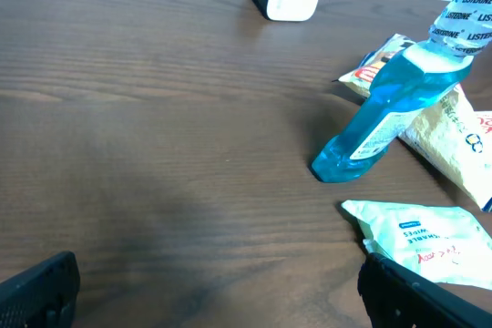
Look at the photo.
I need to move sideways to line up with the packet at x=435, y=240, and the move is 7 in to the right.
To be level with the packet at x=435, y=240, the gripper must still advance 4 in.
